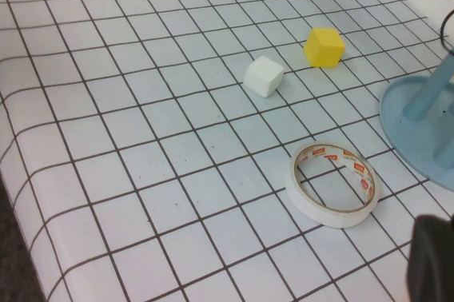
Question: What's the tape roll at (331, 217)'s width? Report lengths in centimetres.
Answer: About 8.5 cm

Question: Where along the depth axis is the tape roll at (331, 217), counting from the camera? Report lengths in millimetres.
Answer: About 430 mm

